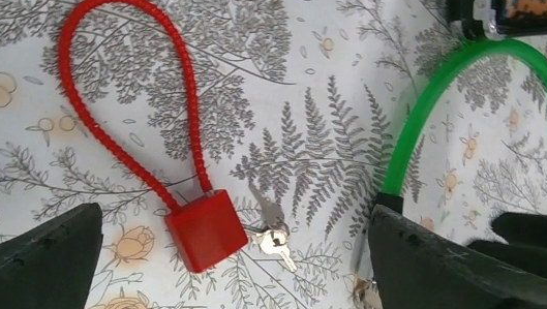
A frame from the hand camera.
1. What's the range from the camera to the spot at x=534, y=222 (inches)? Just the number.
10.3
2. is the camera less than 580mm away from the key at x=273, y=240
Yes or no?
Yes.
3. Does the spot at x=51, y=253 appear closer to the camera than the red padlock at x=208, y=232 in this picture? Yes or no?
Yes.
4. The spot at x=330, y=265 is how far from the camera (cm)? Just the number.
28.9
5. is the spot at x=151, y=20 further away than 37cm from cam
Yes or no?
No.
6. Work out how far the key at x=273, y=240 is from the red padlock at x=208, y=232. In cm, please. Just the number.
5.6
